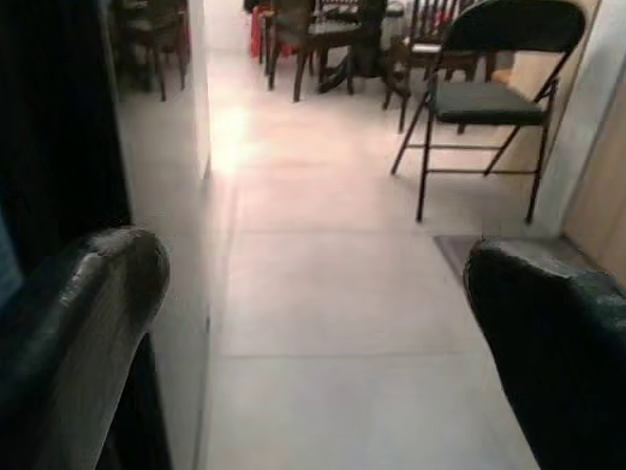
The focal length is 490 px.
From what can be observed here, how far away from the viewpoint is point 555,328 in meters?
0.074

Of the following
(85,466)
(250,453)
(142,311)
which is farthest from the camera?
(250,453)

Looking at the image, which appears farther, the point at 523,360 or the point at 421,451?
the point at 421,451

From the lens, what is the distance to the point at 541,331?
78 millimetres

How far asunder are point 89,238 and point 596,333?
0.256 feet

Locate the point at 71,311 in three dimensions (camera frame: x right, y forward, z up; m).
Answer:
(-0.033, 0.064, -0.010)

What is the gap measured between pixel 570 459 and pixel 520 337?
0.019 metres

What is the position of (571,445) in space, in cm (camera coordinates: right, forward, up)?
(3.8, 7.2, -3.1)

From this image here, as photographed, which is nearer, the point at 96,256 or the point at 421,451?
the point at 96,256

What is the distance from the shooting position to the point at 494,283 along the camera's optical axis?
0.092 metres

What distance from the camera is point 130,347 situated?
0.281 ft

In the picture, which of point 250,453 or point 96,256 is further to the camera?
point 250,453

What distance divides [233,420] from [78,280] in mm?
903

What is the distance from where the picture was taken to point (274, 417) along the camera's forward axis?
90.2 cm

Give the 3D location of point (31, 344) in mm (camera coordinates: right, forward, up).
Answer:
(-35, 58, -14)

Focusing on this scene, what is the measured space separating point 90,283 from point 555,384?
0.234 ft

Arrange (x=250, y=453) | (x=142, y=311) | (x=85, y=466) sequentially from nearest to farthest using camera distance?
(x=85, y=466) → (x=142, y=311) → (x=250, y=453)

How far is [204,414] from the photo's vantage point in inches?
35.69

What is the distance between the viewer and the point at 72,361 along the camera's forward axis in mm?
61

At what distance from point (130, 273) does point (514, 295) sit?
6.7 centimetres

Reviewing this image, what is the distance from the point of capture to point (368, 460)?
33.49 inches

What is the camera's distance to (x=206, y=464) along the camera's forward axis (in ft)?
2.745
